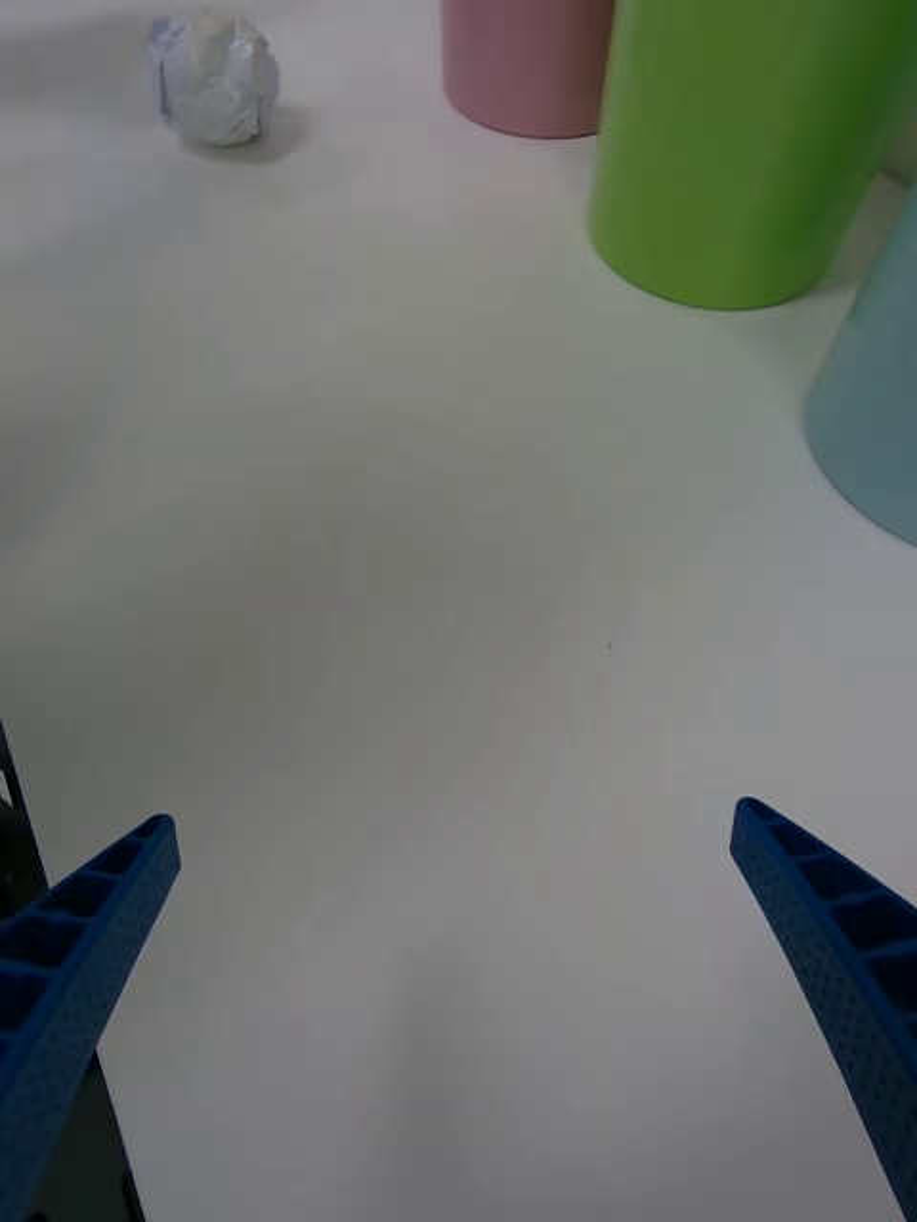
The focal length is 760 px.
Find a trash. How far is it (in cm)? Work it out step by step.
Location: (216, 79)
Endpoints: (156, 88), (277, 68)
Size in the image = √((277 − 156)² + (88 − 68)²) = 123 px
True size ≈ 7.7 cm
Depth = focal length × true size ÷ size in the image = 760 × 7.7 ÷ 123 = 47.6 cm
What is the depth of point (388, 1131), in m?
0.23
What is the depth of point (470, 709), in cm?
30.4
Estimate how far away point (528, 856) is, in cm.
27.6
